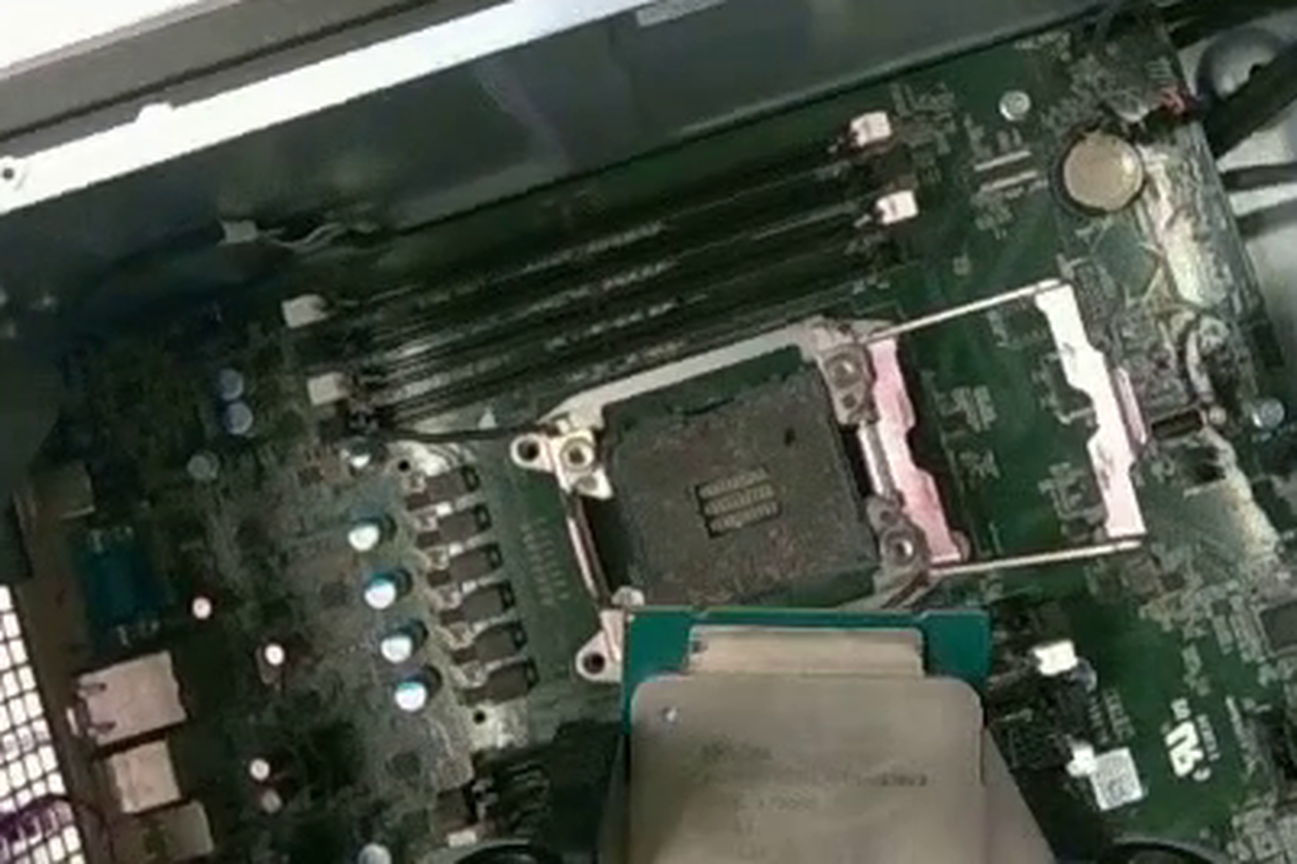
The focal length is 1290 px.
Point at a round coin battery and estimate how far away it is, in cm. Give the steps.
Location: (1098, 169)
Opposite edges: (1074, 144), (1131, 202)
Apparent size = sqrt((1131 - 1074)^2 + (202 - 144)^2) = 81 px
Physical size ≈ 2.0 cm
Depth = focal length * physical size / apparent size = 1290 * 2.0 / 81 = 31.9 cm
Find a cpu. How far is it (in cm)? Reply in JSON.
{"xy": [800, 820], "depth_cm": 15.4}
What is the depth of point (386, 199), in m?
0.314
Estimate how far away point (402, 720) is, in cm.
32.3
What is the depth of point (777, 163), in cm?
32.9
